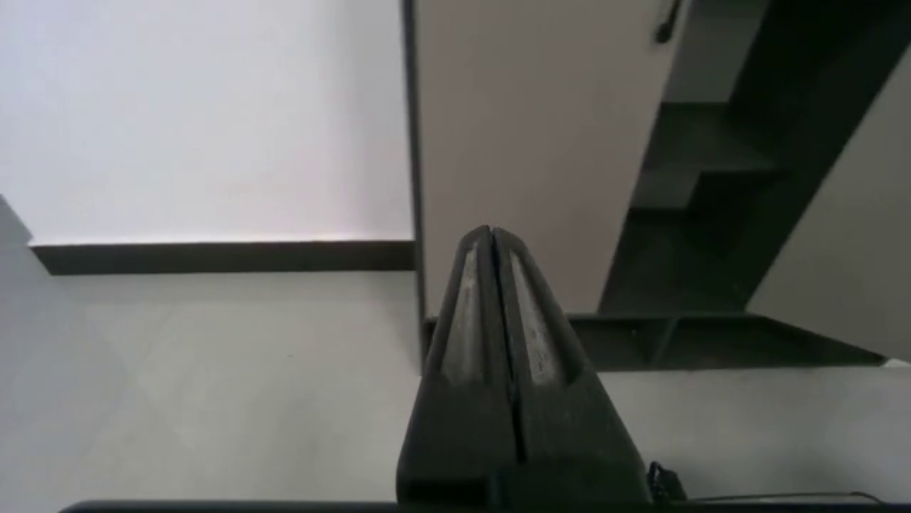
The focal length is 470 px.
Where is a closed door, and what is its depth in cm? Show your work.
Position in the image: (527, 128)
Edge pixels: (420, 158), (642, 158)
Apparent size = 642 - 420 = 222 px
True size ≈ 17.8 cm
Distance from the camera = focal length * true size / apparent size = 470 * 17.8 / 222 = 37.7 cm
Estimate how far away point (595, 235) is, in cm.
42.5
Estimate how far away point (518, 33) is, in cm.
30.6
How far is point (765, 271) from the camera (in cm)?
47.5
